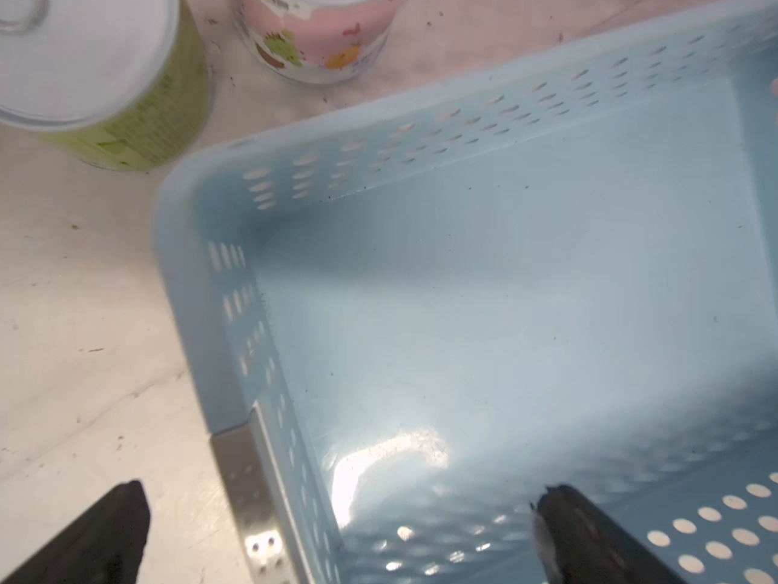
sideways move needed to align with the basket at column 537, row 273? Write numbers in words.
Right: ten centimetres.

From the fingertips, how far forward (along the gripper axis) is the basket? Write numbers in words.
Twelve centimetres.

